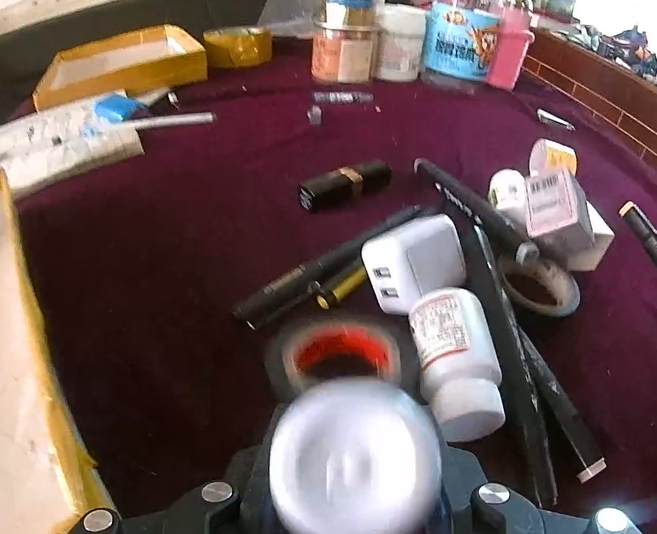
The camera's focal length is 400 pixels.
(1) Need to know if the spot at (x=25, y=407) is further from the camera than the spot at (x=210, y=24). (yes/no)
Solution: No
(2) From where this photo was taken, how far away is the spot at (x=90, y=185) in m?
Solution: 0.289
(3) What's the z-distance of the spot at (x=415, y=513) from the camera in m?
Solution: 0.069
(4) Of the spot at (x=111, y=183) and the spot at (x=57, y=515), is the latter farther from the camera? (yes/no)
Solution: No
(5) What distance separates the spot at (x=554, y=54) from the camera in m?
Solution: 1.029
